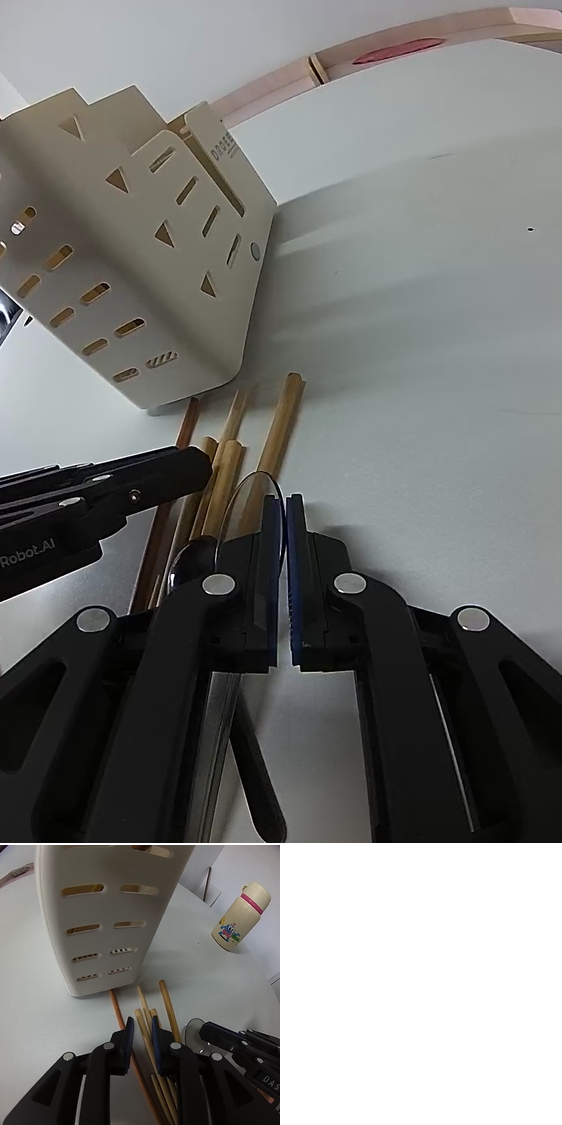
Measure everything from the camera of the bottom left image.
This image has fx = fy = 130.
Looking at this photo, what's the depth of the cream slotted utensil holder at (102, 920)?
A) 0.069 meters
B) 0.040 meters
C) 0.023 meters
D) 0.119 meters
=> A
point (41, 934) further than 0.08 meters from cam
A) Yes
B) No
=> A
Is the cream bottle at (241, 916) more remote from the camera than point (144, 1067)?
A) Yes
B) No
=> A
